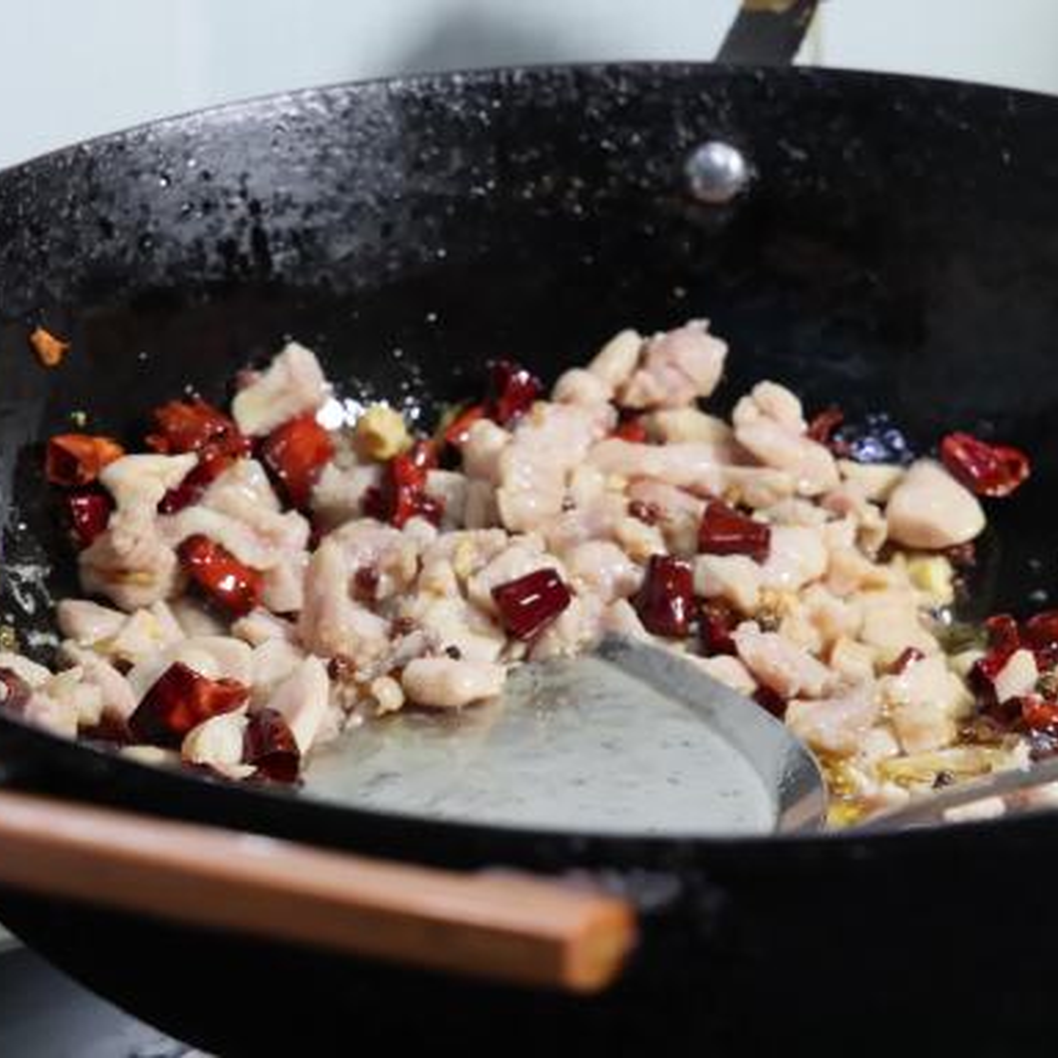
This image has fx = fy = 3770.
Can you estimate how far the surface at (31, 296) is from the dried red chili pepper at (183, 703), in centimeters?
8.8 cm.
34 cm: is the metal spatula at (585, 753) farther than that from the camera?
Yes.
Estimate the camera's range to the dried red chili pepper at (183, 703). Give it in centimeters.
65.4 cm.
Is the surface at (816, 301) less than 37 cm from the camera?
No.
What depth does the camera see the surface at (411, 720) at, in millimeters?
662 mm.
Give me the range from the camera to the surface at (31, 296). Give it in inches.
27.1 in.
